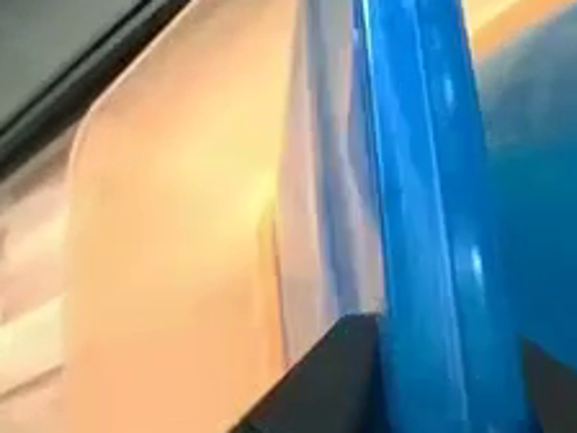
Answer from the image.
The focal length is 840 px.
### What depth does the camera see the surface at (459, 122) at? Use mm. A rough figure will do. Just the number.
87

### Which of the surface at (135, 24) and the surface at (467, 96) is at the greater distance from the camera?
surface at (135, 24)

### Between the surface at (521, 34) and the surface at (135, 24), how far is it? Use mm. A rough figure will do. Just the number.
218

### What distance separates the surface at (459, 122) from the surface at (392, 413)? Use mm. A rough figure will do. Just the number.
31

